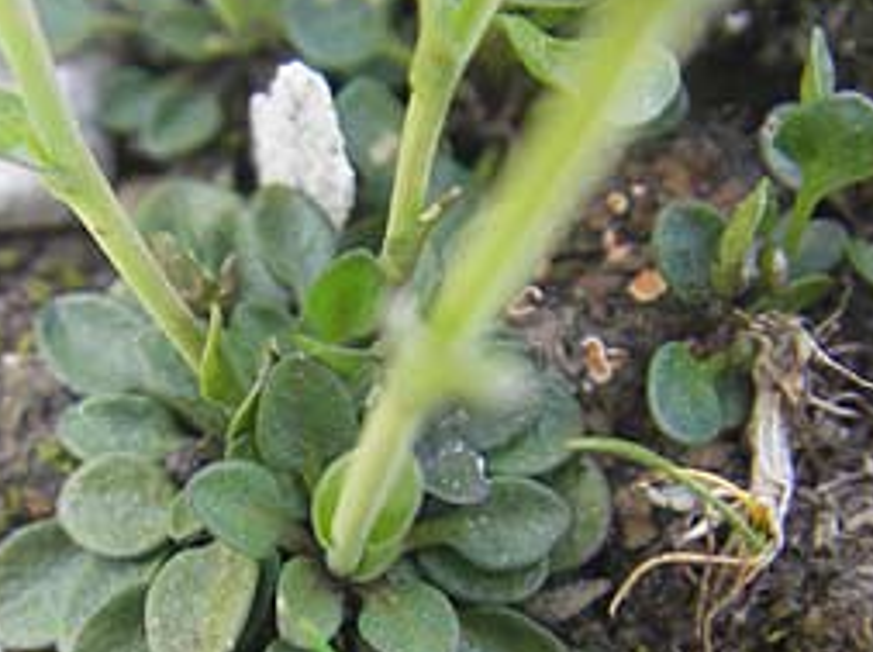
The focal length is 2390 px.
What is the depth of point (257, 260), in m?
0.186
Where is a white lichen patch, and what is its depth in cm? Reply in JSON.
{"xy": [301, 139], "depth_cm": 18.5}
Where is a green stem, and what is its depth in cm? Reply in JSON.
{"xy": [60, 119], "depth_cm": 15.4}
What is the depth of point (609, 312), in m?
0.188
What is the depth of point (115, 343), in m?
0.185
